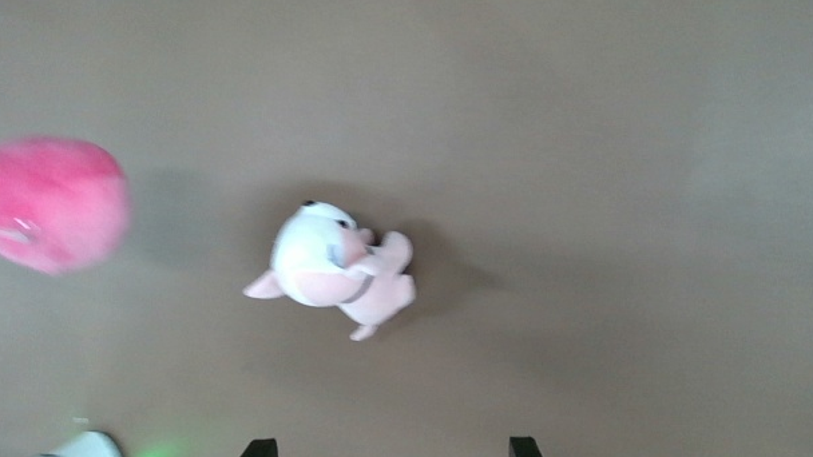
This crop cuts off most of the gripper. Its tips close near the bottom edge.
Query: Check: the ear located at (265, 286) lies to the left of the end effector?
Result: yes
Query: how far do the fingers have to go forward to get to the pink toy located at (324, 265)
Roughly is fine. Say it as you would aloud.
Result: fourteen inches
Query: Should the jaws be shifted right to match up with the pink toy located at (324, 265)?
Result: no
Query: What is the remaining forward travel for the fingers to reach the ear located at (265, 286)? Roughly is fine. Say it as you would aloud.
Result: sixteen inches
